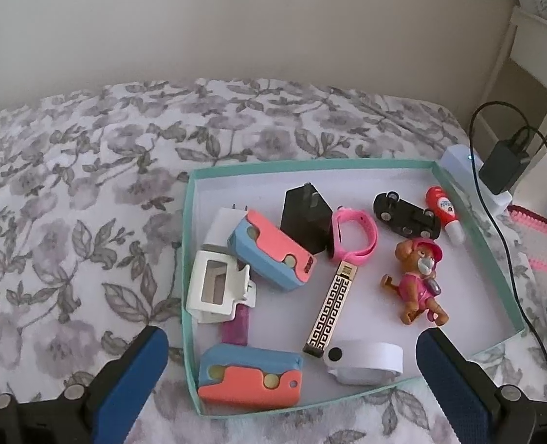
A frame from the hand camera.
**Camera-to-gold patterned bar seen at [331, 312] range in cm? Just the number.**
21.2

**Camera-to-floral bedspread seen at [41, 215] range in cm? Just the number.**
29.0

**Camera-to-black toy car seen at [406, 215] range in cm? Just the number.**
27.5

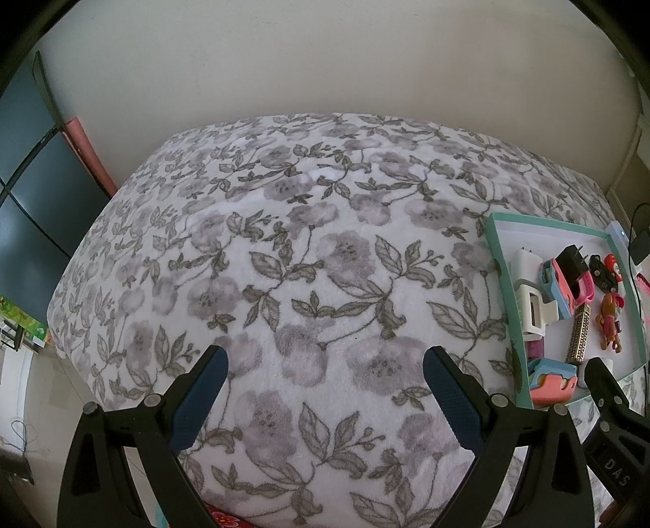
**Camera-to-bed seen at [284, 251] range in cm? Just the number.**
28.9

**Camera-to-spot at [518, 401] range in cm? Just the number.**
15.7

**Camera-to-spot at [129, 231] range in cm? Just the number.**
37.7

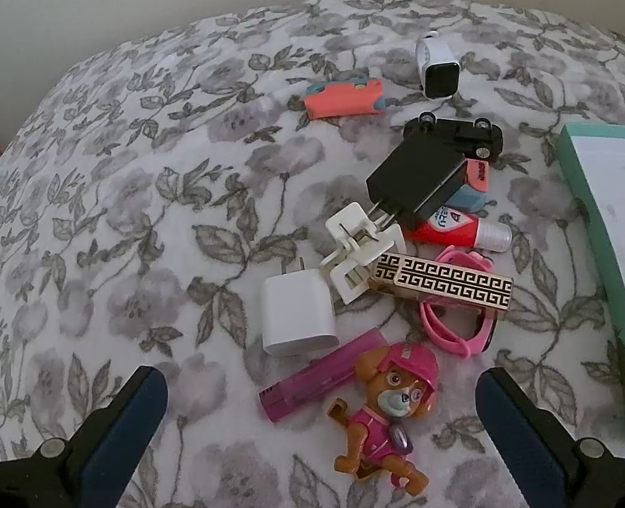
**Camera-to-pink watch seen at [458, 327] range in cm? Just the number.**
20.0

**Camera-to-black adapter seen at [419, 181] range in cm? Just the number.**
19.9

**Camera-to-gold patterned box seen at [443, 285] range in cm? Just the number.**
18.3

